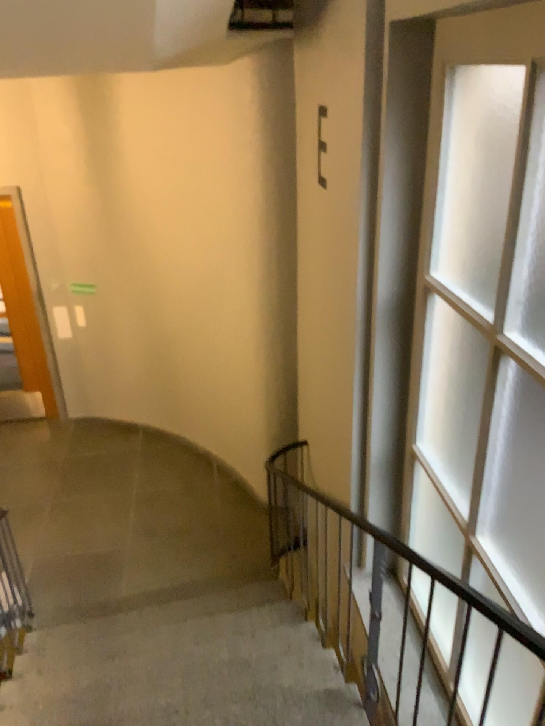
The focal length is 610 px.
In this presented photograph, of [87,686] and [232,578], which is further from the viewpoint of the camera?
[232,578]

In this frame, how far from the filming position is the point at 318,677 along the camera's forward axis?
108 inches

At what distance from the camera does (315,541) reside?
115 inches

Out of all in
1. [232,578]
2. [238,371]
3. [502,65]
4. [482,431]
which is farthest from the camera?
[238,371]

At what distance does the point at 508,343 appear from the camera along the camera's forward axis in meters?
1.90

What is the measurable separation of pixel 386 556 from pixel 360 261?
1247 mm

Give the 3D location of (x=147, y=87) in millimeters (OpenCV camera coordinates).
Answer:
(-947, -2047, 4676)

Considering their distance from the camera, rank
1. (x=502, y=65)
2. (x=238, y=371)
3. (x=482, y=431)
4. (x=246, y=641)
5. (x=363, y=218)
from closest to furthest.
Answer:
1. (x=502, y=65)
2. (x=482, y=431)
3. (x=363, y=218)
4. (x=246, y=641)
5. (x=238, y=371)

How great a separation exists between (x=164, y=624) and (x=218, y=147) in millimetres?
3117

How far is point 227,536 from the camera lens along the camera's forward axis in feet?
16.0

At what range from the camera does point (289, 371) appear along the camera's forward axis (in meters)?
4.57

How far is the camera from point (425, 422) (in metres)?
2.77

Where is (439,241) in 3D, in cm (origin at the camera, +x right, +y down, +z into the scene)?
(72, -48, 259)

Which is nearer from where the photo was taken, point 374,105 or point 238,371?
point 374,105

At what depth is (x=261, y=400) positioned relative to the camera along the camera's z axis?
4.78m

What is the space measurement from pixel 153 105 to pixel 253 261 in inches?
60.4

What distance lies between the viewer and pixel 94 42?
8.88ft

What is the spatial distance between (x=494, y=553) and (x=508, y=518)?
17cm

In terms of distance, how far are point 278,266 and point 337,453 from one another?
1.40 metres

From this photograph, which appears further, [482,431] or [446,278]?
[446,278]

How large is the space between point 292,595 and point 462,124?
2786mm

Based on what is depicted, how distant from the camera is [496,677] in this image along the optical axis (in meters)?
2.00

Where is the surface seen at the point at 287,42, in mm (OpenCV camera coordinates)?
(90, -1830, 3574)
